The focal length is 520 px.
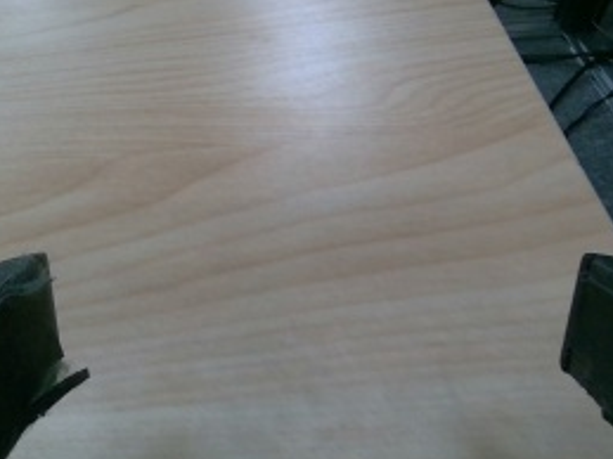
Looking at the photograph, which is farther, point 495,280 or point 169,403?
point 495,280

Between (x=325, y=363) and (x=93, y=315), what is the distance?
6.3 centimetres

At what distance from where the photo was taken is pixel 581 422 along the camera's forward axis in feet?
0.388

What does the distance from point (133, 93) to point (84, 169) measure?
0.040 meters

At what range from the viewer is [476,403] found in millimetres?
120

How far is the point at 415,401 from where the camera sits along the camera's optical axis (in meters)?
0.120

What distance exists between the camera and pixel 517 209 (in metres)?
0.155

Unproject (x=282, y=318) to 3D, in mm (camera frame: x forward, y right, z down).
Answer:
(133, -6, 23)

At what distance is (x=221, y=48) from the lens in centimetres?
20.4

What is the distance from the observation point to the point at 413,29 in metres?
0.210

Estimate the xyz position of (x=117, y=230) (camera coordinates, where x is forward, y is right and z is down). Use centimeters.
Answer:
(15.0, -5.7, 0.0)

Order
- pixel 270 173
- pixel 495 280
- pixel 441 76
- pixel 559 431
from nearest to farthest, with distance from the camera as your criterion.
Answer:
pixel 559 431 → pixel 495 280 → pixel 270 173 → pixel 441 76

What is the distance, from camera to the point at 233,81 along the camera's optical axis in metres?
0.192

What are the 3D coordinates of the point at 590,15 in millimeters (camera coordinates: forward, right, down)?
(1295, 678, -514)

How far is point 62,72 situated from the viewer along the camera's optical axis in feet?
0.648

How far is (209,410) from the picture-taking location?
118 mm

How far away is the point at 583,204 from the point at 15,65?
212 mm

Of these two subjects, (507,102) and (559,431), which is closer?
(559,431)

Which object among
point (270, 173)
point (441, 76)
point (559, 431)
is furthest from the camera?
point (441, 76)

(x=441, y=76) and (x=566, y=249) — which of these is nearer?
(x=566, y=249)

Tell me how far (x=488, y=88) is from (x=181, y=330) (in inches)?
5.31

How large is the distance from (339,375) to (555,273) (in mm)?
65

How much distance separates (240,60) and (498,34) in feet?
0.332
